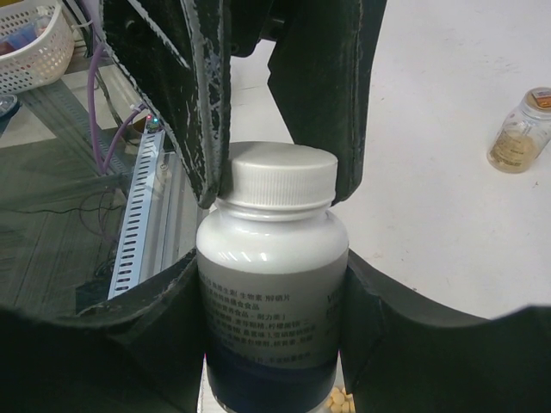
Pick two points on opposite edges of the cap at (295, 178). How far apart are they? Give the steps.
Real span ~ 3.1 cm
Opposite edges: (232, 172), (335, 182)
Span in the image = sqrt((335 - 232)**2 + (182 - 172)**2) = 103 px
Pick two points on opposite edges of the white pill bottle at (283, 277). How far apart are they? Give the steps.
Real span ~ 4.6 cm
Opposite edges: (199, 277), (344, 277)
Span in the image = 344 - 199 = 145 px
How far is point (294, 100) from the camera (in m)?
0.118
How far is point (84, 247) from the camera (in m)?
1.210
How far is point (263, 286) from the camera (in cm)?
9.4
